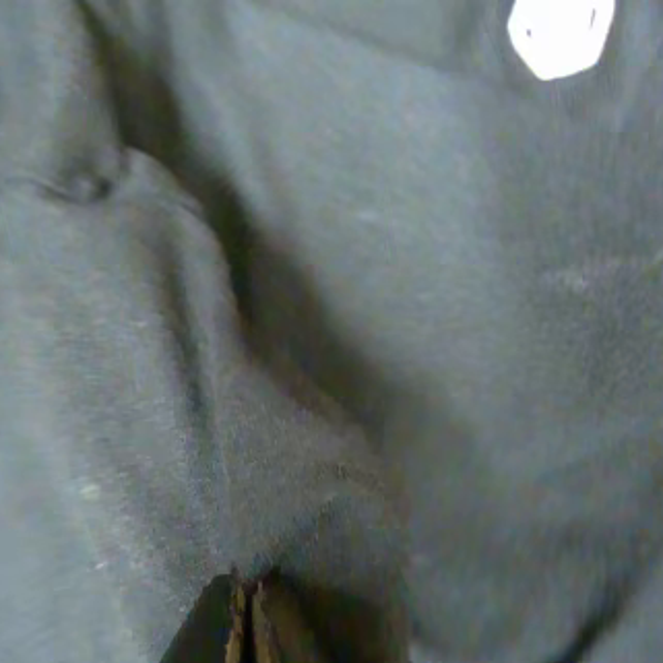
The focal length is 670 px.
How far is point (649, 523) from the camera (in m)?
0.144
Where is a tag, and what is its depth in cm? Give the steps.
Position in the image: (571, 44)
Endpoints: (511, 40), (606, 40)
Size in the image = 606 - 511 = 95 px
Real size ≈ 1.9 cm
Distance = focal length × real size / size in the image = 670 × 1.9 / 95 = 13.4 cm
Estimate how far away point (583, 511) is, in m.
0.147
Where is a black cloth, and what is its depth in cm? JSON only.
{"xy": [135, 296], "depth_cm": 15.9}
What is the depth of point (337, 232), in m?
0.156
